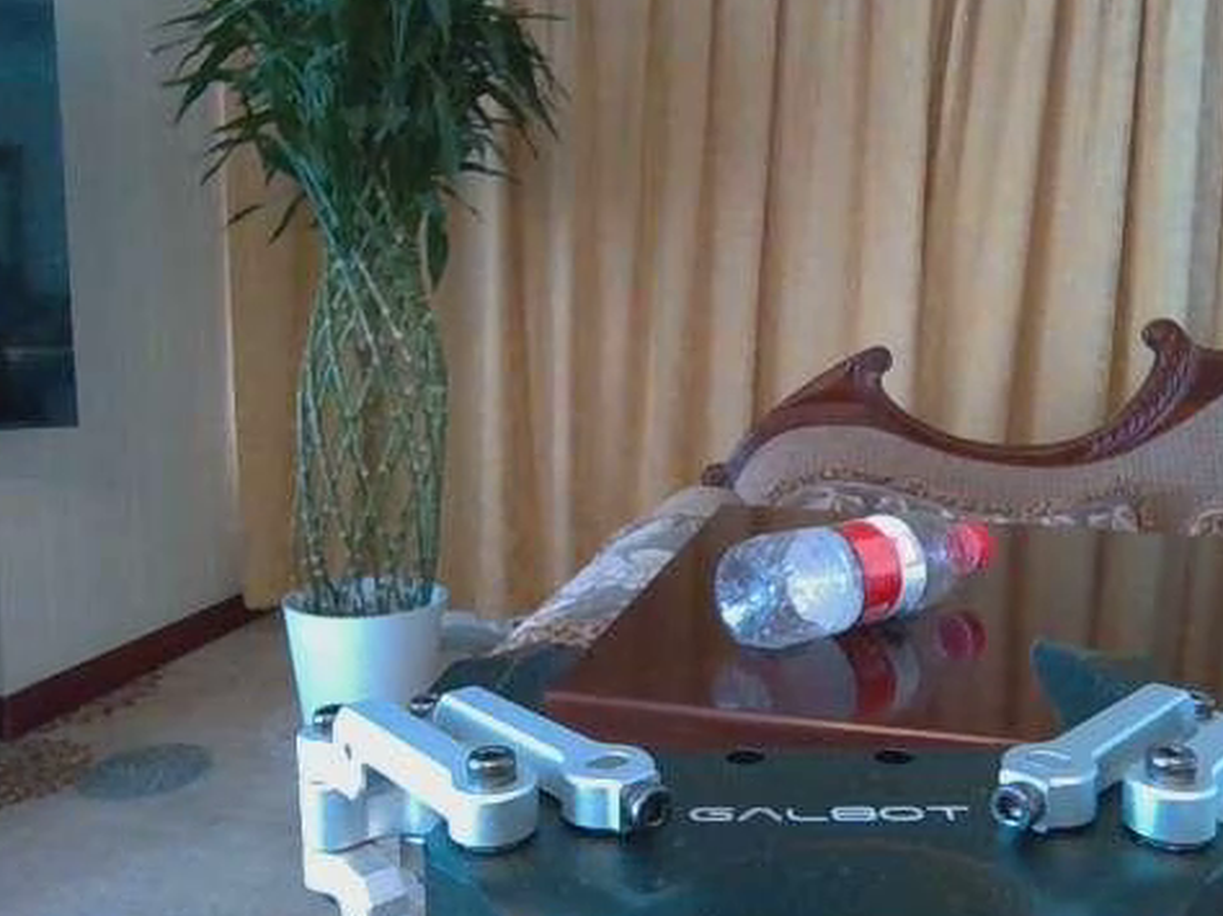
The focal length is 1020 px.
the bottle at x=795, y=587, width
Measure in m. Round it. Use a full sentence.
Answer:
From the image, the width of the bottle at x=795, y=587 is estimated at 0.06 metres.
